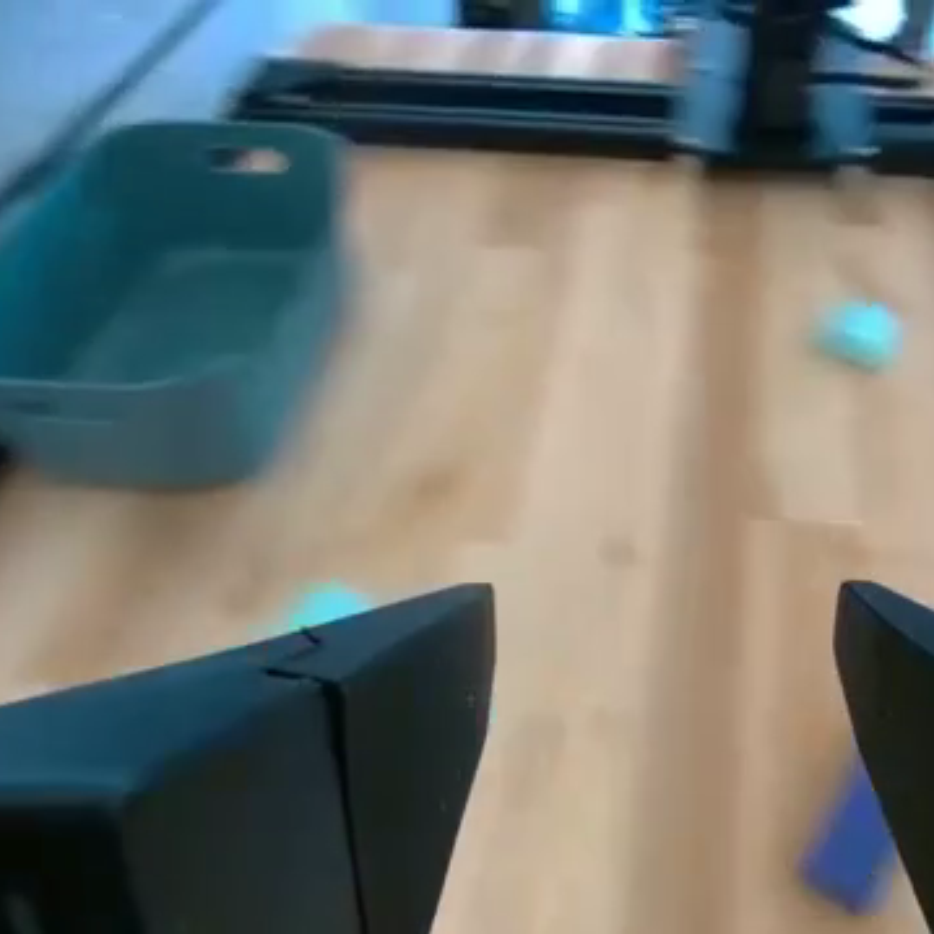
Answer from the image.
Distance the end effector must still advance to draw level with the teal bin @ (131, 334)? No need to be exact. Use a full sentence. The remaining forward travel before the fingers are even with the teal bin @ (131, 334) is 36 cm.
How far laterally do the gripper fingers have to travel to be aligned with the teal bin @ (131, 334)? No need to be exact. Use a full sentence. The lateral shift required before the jaws line up with the teal bin @ (131, 334) is 26 cm to the left.
